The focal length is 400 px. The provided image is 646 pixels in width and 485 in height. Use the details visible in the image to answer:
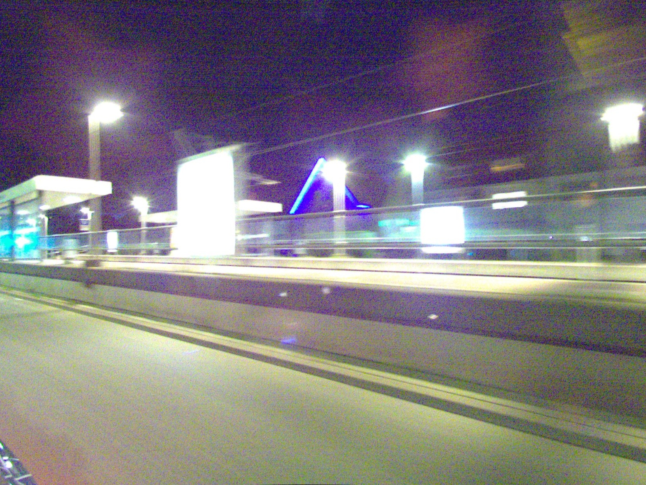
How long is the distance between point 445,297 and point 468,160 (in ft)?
112

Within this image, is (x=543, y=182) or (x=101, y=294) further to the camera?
(x=543, y=182)

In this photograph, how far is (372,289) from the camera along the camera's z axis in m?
4.69

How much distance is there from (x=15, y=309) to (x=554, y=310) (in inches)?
469

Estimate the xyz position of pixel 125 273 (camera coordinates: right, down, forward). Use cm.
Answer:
(-436, 66, 873)

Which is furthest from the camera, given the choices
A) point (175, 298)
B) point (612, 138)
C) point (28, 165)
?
point (28, 165)

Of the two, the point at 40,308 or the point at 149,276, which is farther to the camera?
the point at 40,308

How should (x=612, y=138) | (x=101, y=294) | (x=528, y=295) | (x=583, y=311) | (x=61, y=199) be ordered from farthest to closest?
(x=612, y=138) → (x=61, y=199) → (x=101, y=294) → (x=528, y=295) → (x=583, y=311)

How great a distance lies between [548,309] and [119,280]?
8441 millimetres

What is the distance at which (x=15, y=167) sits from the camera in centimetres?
6794

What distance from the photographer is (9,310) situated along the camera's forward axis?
397 inches

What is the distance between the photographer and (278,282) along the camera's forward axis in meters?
5.67

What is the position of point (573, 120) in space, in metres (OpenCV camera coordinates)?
(2.34, -1.11, 3.83)

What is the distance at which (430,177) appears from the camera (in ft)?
124

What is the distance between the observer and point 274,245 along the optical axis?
6.02 m

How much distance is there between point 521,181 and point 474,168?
4.12 metres

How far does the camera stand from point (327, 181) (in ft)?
153

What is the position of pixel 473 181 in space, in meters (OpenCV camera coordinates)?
(12.62, -4.95, 34.27)

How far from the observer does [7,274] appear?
15.1 meters

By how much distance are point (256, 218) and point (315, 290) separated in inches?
69.1

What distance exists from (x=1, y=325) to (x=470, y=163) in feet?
112

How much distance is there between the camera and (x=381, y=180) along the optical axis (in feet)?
183

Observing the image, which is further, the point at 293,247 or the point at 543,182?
the point at 543,182
